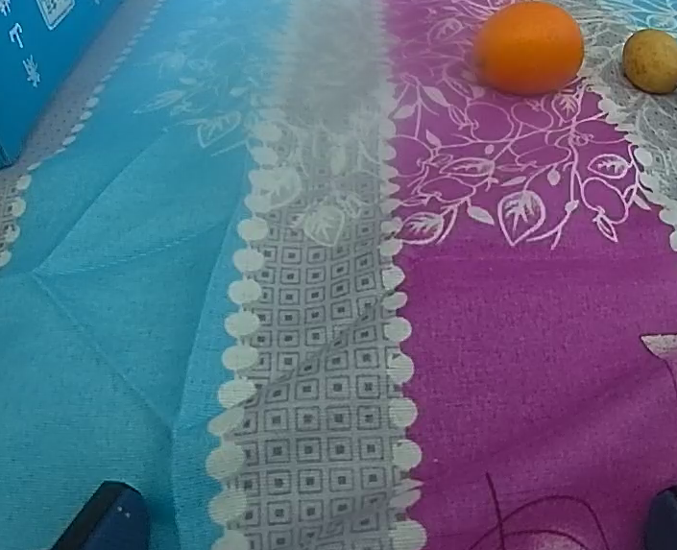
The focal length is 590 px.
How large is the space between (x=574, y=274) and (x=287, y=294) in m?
0.068

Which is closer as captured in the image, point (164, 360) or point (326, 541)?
point (326, 541)

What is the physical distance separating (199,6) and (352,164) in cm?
15.8

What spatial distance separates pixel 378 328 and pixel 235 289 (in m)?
0.035

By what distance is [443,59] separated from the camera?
0.208 metres

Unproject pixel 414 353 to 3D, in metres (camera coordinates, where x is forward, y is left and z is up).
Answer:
(0.122, -0.016, -0.016)

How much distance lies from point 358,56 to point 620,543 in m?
0.185

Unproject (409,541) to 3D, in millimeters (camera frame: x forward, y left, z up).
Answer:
(94, -12, -46)

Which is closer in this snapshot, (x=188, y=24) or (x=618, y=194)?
(x=618, y=194)

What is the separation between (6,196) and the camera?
165 mm

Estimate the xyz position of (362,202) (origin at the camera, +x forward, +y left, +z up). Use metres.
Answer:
(0.155, -0.006, 0.019)

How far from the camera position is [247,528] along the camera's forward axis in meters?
0.099

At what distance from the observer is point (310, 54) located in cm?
21.4

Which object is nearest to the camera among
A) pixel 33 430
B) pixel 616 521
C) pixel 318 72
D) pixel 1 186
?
pixel 616 521

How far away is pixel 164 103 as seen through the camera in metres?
0.197

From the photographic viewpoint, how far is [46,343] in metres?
0.127

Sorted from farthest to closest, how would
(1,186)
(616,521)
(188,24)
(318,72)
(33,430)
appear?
(188,24) > (318,72) > (1,186) > (33,430) > (616,521)

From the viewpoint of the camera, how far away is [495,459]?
0.103 meters

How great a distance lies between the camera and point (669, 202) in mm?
148

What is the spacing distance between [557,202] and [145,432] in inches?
4.61

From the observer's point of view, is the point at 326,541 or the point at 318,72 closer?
the point at 326,541

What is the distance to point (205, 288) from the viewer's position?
0.136 meters

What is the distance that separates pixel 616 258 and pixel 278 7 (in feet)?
0.627
